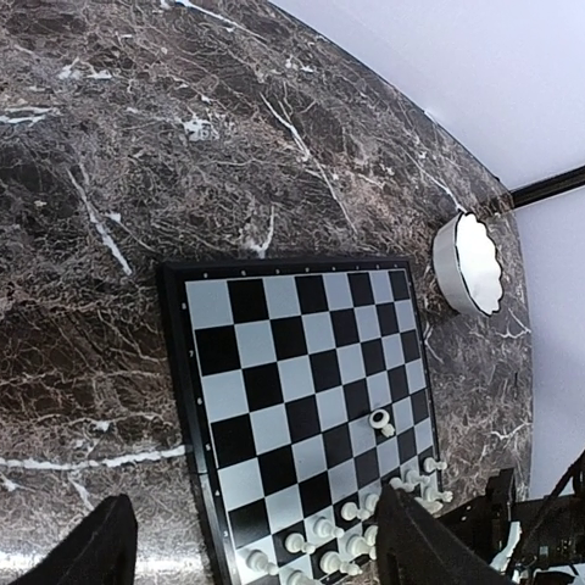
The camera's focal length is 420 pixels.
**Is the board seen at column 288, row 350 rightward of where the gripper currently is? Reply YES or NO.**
YES.

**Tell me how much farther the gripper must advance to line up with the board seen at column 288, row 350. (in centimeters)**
20.9

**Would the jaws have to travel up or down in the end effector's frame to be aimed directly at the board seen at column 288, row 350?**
down

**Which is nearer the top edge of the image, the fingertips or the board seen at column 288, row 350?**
The board seen at column 288, row 350.

